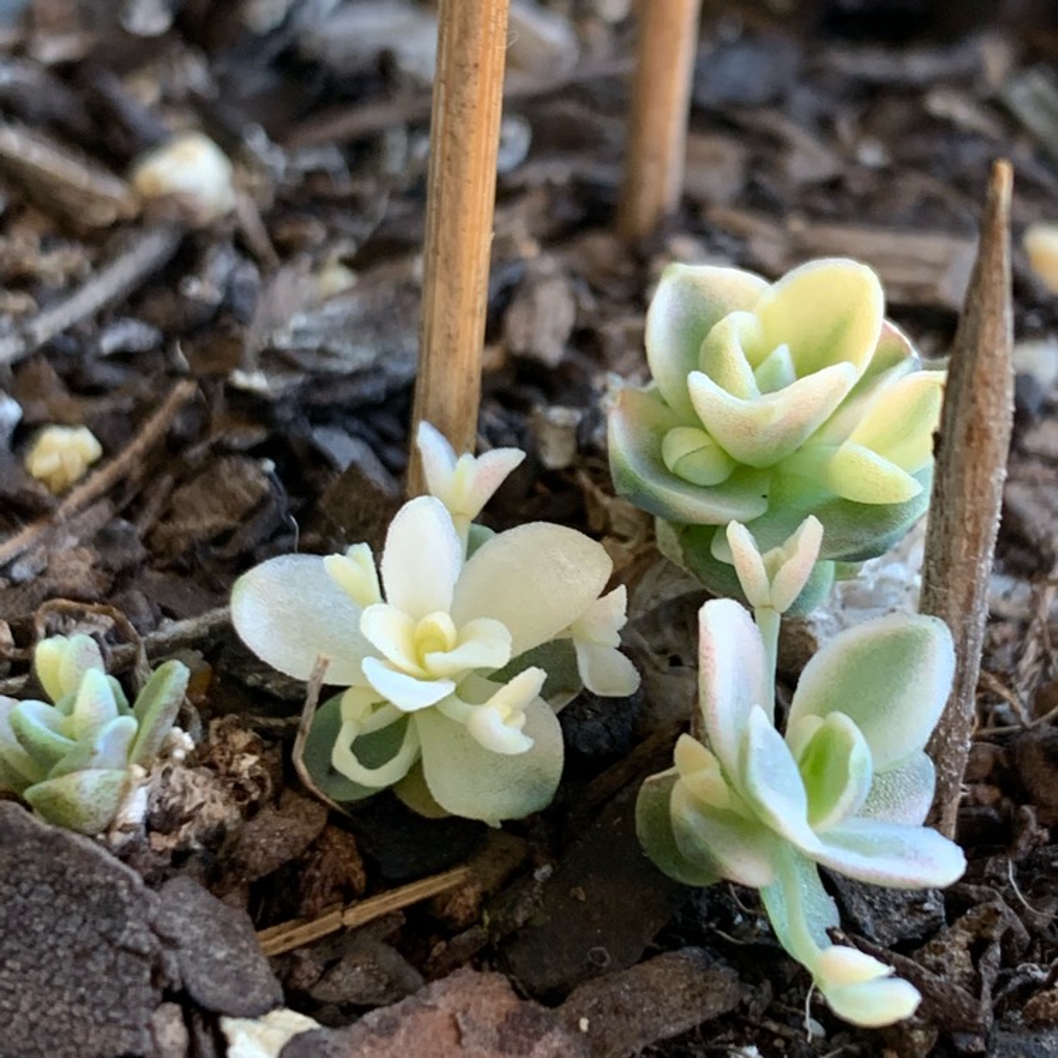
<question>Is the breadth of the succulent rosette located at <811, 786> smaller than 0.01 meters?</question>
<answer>no</answer>
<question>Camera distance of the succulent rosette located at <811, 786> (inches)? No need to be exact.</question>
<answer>around 5 inches</answer>
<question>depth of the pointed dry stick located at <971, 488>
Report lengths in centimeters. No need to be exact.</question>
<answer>around 12 centimeters</answer>
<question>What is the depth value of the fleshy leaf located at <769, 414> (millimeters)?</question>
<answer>around 128 millimeters</answer>
